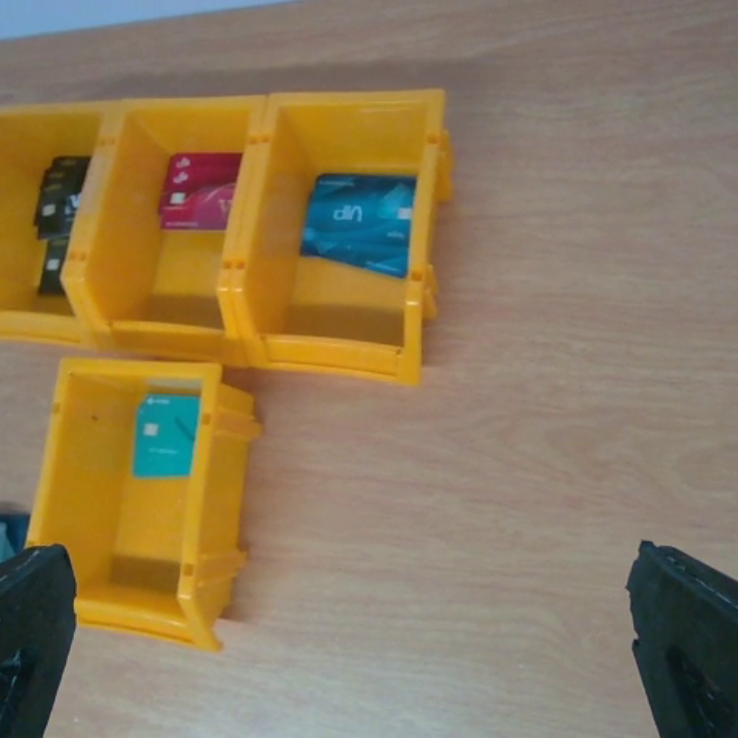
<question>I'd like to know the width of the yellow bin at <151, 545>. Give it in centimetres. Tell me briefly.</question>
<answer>About 12.8 centimeters, judging by the image.</answer>
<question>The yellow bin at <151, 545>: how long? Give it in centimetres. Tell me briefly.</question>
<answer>Somewhere around 18.0 centimeters.</answer>
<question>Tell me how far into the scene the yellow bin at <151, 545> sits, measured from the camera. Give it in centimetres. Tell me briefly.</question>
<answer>Its depth is about 43.9 centimeters.</answer>
